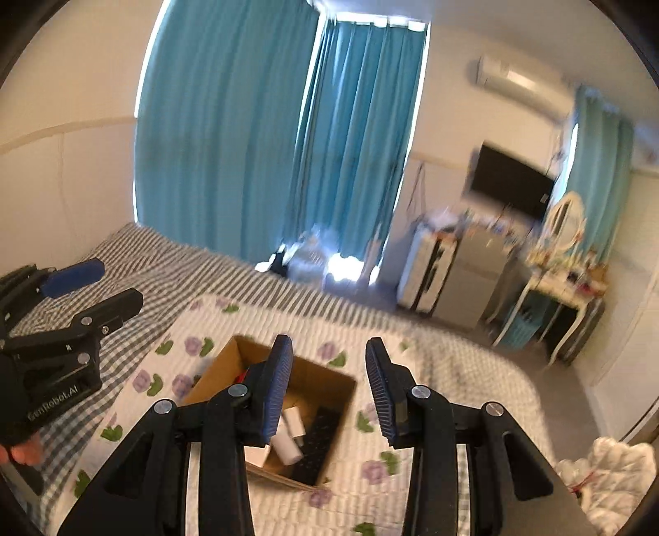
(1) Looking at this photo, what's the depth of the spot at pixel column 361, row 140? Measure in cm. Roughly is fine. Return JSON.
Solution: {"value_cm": 193}
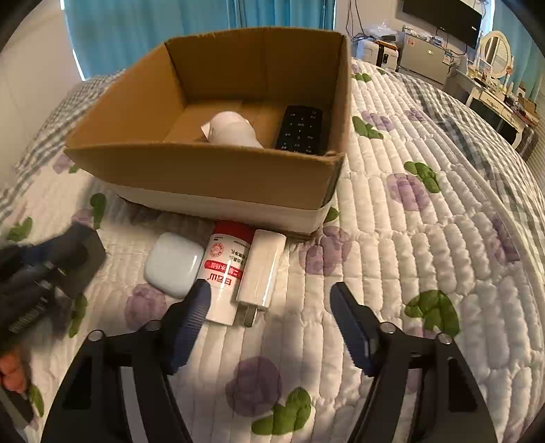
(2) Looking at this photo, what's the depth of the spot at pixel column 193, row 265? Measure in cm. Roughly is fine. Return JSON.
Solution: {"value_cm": 15}
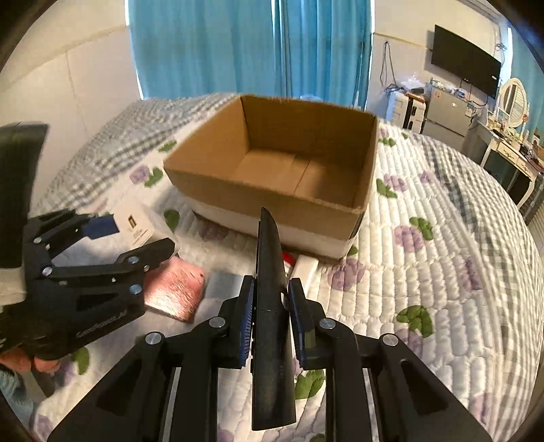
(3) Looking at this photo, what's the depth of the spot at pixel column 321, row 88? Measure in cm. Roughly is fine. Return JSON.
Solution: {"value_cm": 174}
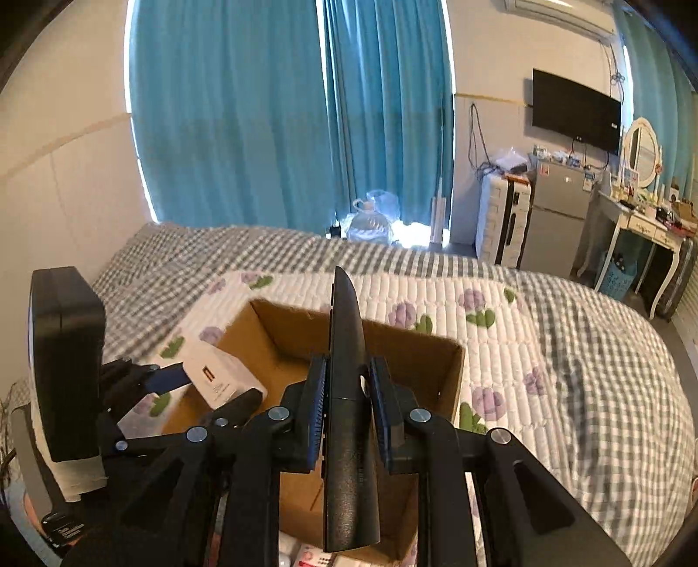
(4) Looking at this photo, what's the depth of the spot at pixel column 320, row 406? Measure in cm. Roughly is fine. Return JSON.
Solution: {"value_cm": 8}
